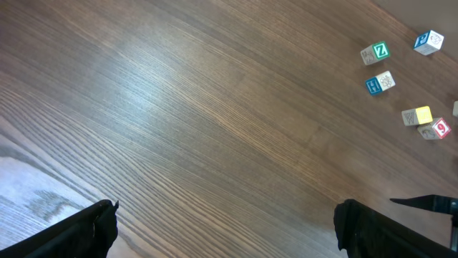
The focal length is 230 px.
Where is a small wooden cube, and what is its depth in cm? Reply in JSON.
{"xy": [434, 130], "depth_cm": 42.6}
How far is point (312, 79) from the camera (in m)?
0.436
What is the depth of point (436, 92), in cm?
47.2
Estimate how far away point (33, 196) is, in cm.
35.3
